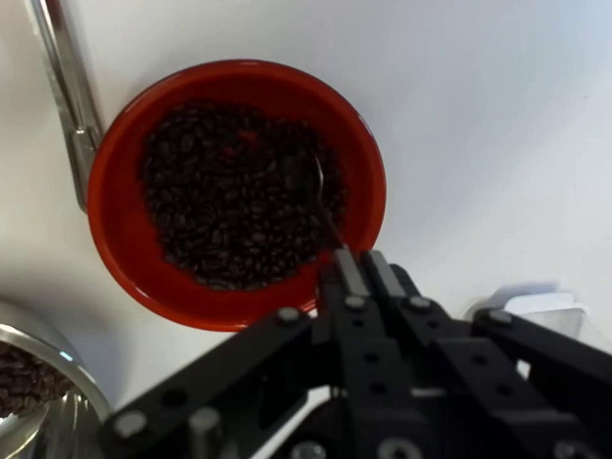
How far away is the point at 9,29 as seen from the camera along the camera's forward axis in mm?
237

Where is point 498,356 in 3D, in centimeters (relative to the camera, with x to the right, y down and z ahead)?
(4.1, 2.7, 10.3)

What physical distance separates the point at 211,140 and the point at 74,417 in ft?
0.711

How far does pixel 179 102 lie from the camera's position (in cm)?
25.8

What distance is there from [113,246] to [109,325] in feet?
0.330

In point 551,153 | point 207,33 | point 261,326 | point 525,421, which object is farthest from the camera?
point 551,153

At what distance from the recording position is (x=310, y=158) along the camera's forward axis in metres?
0.280

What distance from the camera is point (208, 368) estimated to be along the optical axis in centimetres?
10.0

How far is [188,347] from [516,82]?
292mm

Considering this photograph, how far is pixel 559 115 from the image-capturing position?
0.326 m

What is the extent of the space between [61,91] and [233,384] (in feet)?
0.731

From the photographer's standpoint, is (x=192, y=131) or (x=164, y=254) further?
(x=164, y=254)

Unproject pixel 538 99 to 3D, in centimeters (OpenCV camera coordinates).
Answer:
(15.1, -8.5, 31.8)

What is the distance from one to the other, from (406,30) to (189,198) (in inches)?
6.43

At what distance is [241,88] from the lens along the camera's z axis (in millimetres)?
258

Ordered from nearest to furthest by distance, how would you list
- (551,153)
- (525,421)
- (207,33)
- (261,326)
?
1. (525,421)
2. (261,326)
3. (207,33)
4. (551,153)

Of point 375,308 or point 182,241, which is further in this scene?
point 182,241

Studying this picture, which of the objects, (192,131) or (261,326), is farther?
(192,131)

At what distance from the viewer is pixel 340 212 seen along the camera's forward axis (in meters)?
0.295

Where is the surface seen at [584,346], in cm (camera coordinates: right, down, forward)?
(6.5, 2.8, 11.6)

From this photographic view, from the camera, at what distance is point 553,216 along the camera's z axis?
0.363m

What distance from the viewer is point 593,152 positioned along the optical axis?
344 mm

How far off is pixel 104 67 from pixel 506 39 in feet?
0.785
